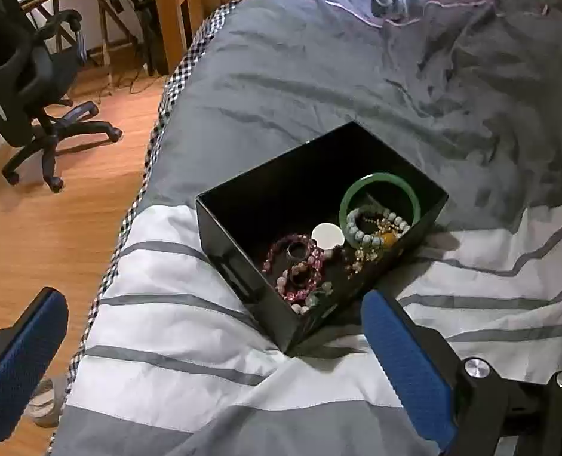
Seen from the camera, the black open box seen at (239, 267) lies at a depth of 247 mm.
The actual distance between the black office chair seen at (6, 58) and the black open box seen at (239, 267) is close to 1343 mm.
Seen from the camera, the white round disc seen at (328, 237) lies at a depth of 325 mm.
